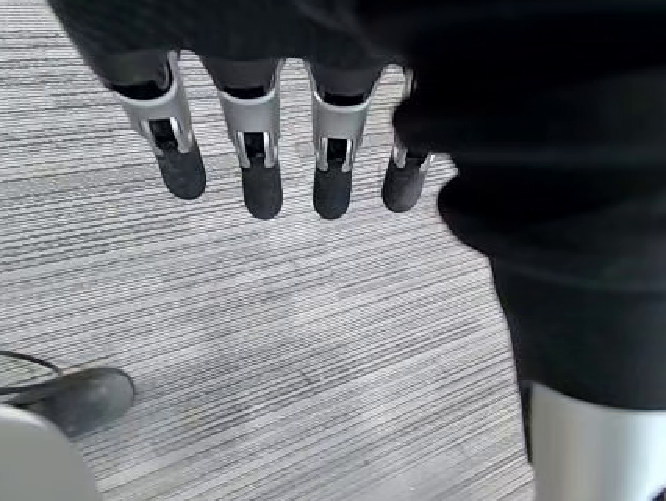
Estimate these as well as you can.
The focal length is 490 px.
Of point column 28, row 49 and point column 618, row 393, the shallower in depth is point column 618, row 393.
Measured from the camera, point column 174, row 281 is 53 centimeters away.
The direct distance between point column 390, row 498 and point column 405, row 337 works out to 21 centimeters.
